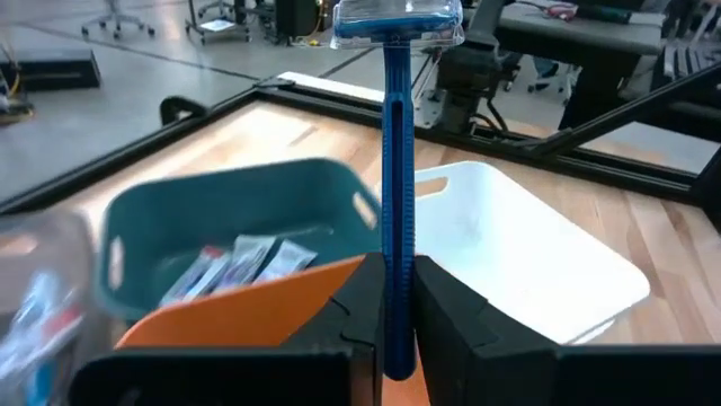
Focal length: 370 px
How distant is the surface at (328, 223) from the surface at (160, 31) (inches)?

roughly 179.9 inches

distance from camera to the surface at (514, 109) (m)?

roughly 3.037 metres

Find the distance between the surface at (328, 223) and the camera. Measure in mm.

roughly 384 millimetres

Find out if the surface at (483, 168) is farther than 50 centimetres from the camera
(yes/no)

no

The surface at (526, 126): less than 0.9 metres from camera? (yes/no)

yes

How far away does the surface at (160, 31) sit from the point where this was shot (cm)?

roughly 392.0 centimetres

